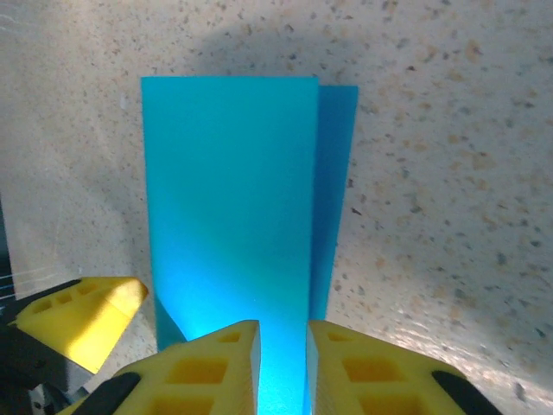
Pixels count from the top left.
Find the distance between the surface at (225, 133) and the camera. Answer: 12.5 centimeters
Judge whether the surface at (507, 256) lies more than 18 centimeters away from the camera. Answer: No
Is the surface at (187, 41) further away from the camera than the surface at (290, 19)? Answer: Yes
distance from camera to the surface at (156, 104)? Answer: 13.6 centimeters
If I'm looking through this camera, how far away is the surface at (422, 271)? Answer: 10.7 centimeters
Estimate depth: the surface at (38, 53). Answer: 32.5 centimeters
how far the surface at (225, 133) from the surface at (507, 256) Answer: 9.7 centimeters
